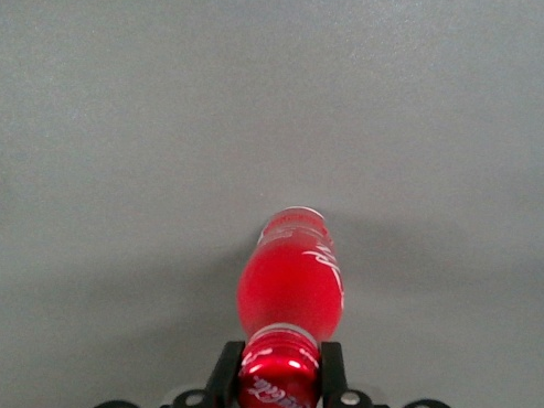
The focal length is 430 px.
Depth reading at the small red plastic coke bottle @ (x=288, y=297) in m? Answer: About 0.161 m from the camera.
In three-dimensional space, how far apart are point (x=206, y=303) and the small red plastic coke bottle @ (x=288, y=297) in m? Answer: 0.161 m
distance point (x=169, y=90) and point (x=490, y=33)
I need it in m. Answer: It comes to 0.213 m.
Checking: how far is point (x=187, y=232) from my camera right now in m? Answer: 0.302 m.
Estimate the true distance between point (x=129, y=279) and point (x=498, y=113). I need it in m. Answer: Just about 0.281 m.
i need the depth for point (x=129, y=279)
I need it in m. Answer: It's about 0.309 m away.
